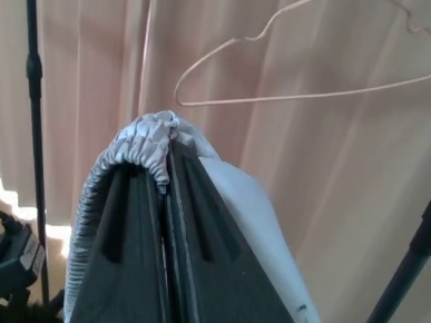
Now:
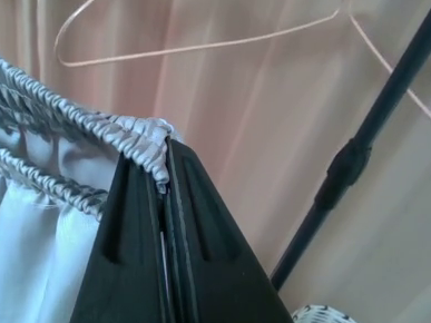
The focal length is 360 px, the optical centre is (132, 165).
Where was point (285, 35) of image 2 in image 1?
[376, 91]
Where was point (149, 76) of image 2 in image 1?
[238, 128]
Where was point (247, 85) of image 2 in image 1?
[337, 137]
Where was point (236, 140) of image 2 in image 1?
[325, 192]
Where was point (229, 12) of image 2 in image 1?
[319, 71]
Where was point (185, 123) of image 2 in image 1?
[273, 172]
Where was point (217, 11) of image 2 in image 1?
[307, 70]
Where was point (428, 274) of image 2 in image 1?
out of view
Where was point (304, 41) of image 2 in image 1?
[396, 97]
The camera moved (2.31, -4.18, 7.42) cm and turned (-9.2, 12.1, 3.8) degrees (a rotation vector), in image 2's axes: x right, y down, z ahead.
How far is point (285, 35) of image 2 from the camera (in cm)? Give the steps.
In image 1: (376, 91)
Lens distortion: small
Without the rotation = (376, 91) rotated by (9.2, -12.1, -3.8) degrees = (279, 27)
Shift in y = 27 - 35 = -8 px, too small to triangulate
Depth by eye ~ 60.5 cm
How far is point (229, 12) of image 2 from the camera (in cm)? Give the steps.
In image 1: (319, 71)
Lens distortion: small
Without the rotation = (319, 71) rotated by (9.2, -12.1, -3.8) degrees = (230, 7)
Shift in y = 7 - 12 = -5 px, too small to triangulate
Depth by eye ~ 61.5 cm
